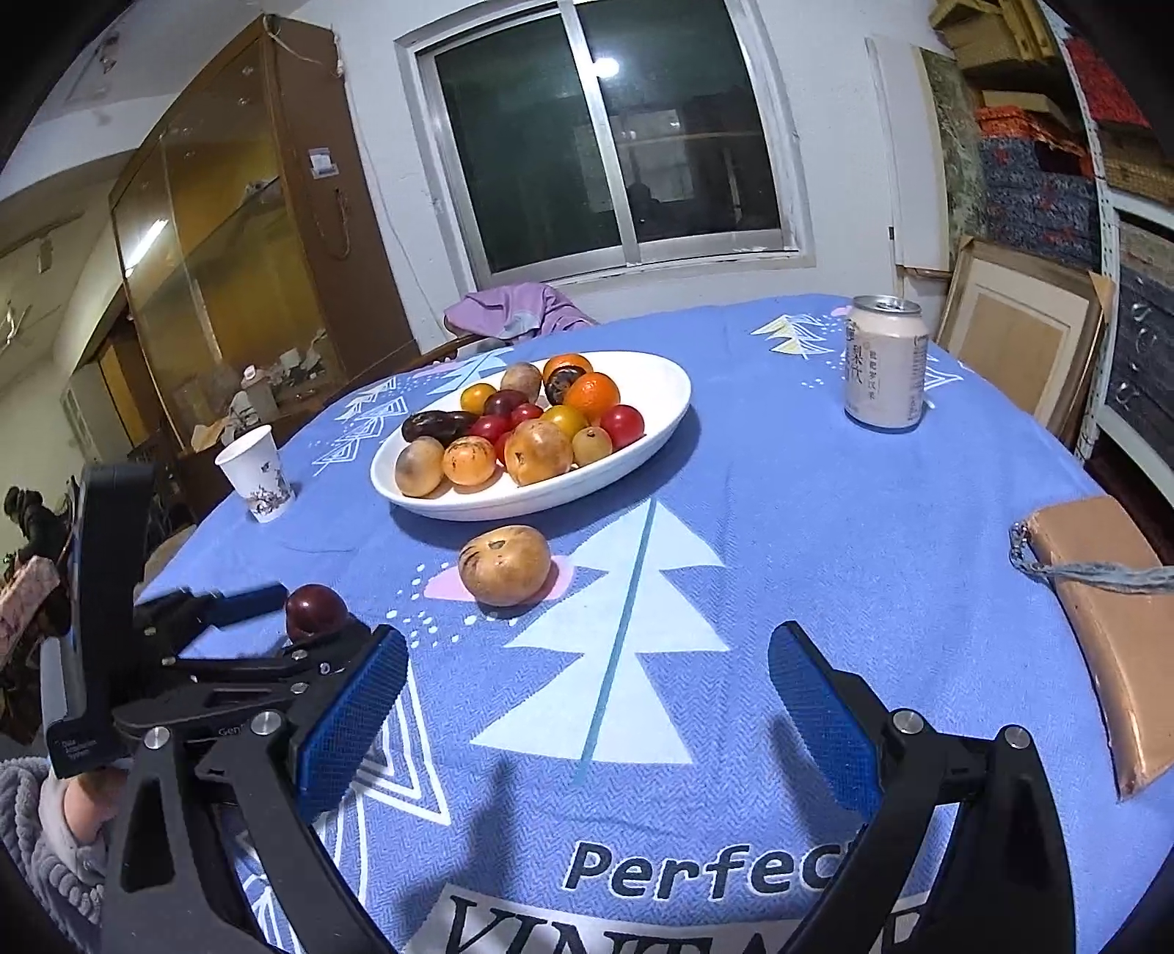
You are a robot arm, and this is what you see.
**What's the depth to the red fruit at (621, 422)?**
29.9 centimeters.

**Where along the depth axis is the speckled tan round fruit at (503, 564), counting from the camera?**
21.0 centimeters.

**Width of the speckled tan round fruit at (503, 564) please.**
4.6 centimeters.

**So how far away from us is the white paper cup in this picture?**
35.1 centimeters.

